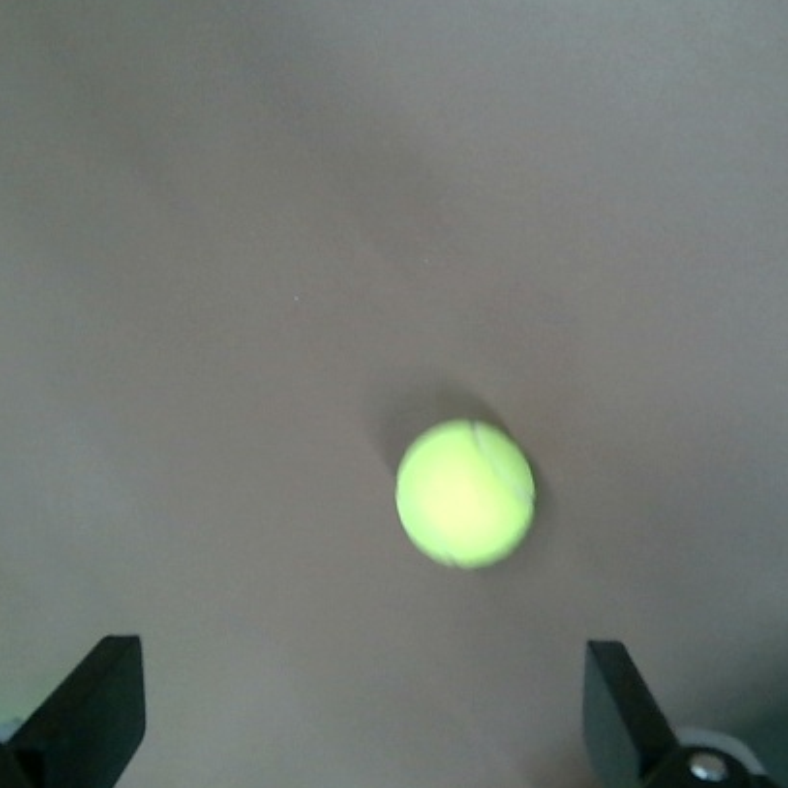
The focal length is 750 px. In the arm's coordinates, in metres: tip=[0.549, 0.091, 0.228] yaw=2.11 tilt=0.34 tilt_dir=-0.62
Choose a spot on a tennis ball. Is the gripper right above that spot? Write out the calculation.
Tennis ball: at (465, 488)
Spot straight below the gripper: (536, 396)
Offset right in the picture: about -0.025 m
Offset up in the picture: about -0.035 m
Picture right, in the arm's axes = (cos(yaw), sin(yaw)) = (cos(2.11), sin(2.11)) = (-0.513, 0.858)
Picture up, in the arm's axes = (-sin(yaw), cos(yaw)) = (-0.858, -0.513)
Move = offset right * picture right + offset up * picture up = -0.025 * (-0.513, 0.858) + (-0.035) * (-0.858, -0.513) = (0.043, -0.003) m
Target = tip + move = (0.549, 0.091) + (0.043, -0.003) = (0.592, 0.088) m
Length of the move = sqrt(0.043^2 + (-0.003)^2) = 0.043 m
Lined up (within 0.02 m)? 0.043 >= 0.02, so no
